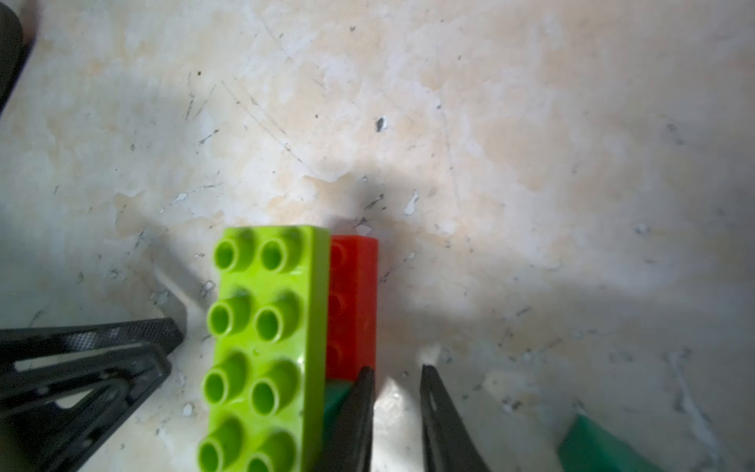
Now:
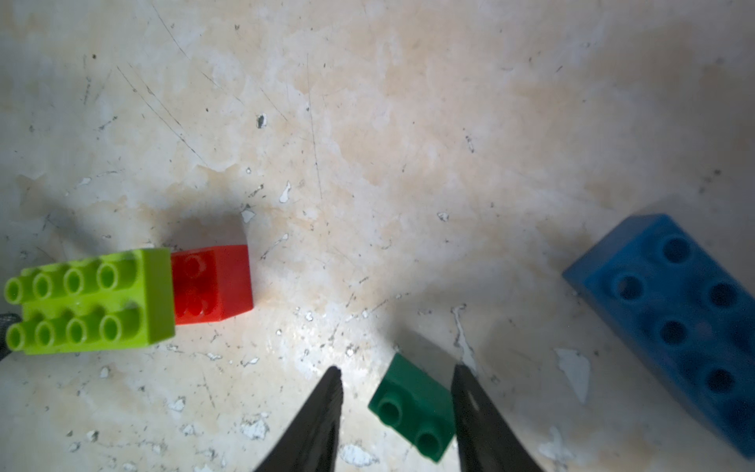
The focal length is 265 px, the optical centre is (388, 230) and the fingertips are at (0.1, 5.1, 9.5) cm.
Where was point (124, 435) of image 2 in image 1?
out of view
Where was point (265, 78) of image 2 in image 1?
[386, 78]
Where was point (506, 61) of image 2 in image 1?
[720, 28]
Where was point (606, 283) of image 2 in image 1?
out of view
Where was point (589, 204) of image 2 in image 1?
out of view
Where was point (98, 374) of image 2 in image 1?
[181, 411]
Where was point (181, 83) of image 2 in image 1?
[288, 91]
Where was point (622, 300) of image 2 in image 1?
out of view
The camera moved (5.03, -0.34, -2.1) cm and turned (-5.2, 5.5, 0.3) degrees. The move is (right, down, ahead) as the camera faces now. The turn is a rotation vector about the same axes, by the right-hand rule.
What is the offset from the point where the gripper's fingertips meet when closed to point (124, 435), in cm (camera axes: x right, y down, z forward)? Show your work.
Same point in image 1: out of view, so can't triangulate
Estimated depth ≈ 15.2 cm
Right of the camera ≈ -15.2 cm
Down from the camera ≈ 11.0 cm
From the fingertips = (right, down, depth) − fingertips = (-15.2, 11.0, 15.2) − (0.1, 5.1, 9.5) = (-15.3, 5.9, 5.7) cm
Between the fingers? no
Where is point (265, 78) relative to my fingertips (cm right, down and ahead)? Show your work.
Same point in image 1: (386, 78)
Lens distortion: small
With the camera's turn undone = (386, 78) rotated by (5.2, -5.5, -0.3) degrees = (359, 43)
Parallax in x = 359 − 265 = 94 px
Pixels from centre = 359 − 388 = -29 px
Depth = (focal length × move right − pixels from centre × move ahead) / parallax = (265 × 5.03 − (-29) × (-2.1)) / 94 = (1332.95 − 60.9) / 94 = 1272.05 / 94 = 13.5 cm
Right of the camera ≈ -6.3 cm
Down from the camera ≈ -7.2 cm
From the fingertips = (right, down, depth) − fingertips = (-6.3, -7.2, 13.5) − (0.1, 5.1, 9.5) = (-6.4, -12.3, 4.0) cm
Between the fingers? no
